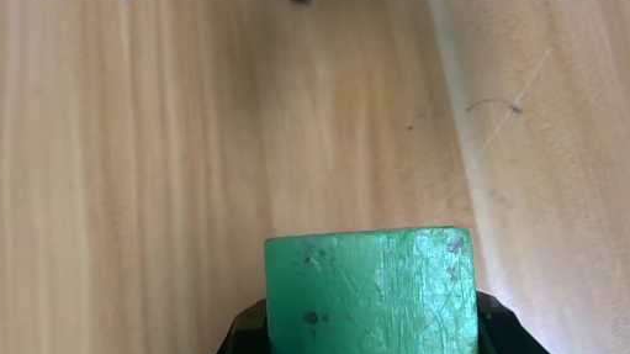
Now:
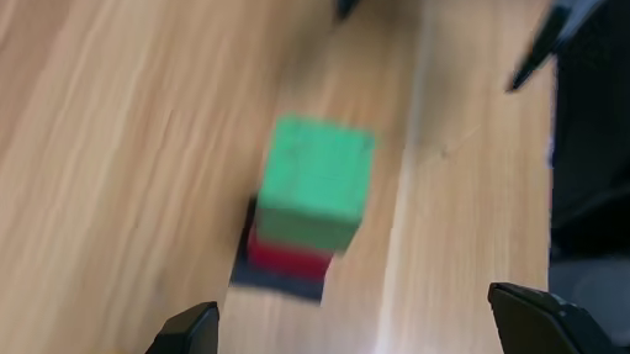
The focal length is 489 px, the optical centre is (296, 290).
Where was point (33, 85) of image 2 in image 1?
out of view
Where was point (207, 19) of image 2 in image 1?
[137, 50]
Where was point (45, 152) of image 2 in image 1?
[7, 310]
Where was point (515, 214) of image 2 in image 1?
out of view
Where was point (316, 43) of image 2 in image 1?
[285, 24]
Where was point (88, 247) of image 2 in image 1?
out of view
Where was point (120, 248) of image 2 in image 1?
out of view
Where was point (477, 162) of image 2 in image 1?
[564, 101]
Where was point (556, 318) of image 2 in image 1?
on the gripper
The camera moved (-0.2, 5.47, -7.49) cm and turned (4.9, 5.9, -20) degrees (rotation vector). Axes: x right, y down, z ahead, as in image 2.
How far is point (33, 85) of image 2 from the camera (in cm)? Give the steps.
Same point in image 1: out of view, so can't triangulate
Estimated depth ≈ 27.5 cm
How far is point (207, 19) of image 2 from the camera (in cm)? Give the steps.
Same point in image 1: (137, 50)
Lens distortion: small
With the camera's turn undone = (137, 50) rotated by (-4.9, -5.9, 20) degrees = (173, 46)
Shift in x = 173 − 207 = -34 px
Pixels from centre = 173 − 296 = -123 px
Depth = (focal length × move right − pixels from centre × move ahead) ÷ shift = (489 × (-0.2) − (-123) × (-7.49)) ÷ (-34) = (-97.8 − 921.27) ÷ (-34) = -1019.07 ÷ (-34) = 30.0 cm
